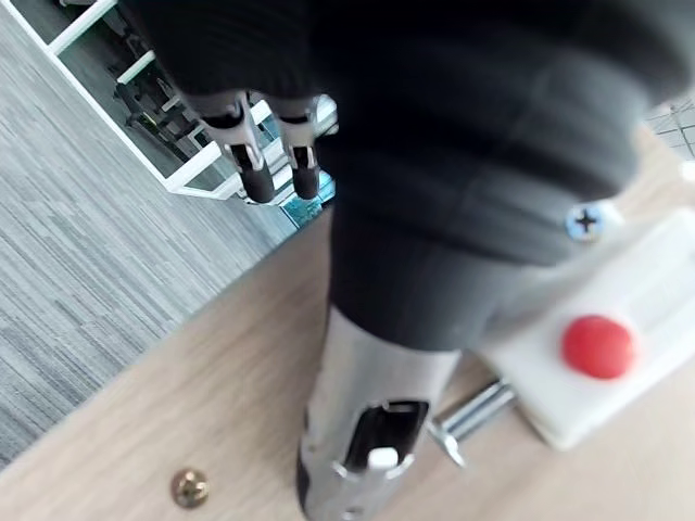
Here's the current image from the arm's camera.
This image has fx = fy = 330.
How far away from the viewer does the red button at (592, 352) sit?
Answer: 9.8 cm
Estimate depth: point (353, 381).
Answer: 6.6 cm
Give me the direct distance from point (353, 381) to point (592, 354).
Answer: 7.7 cm
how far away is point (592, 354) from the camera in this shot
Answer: 9.8 cm
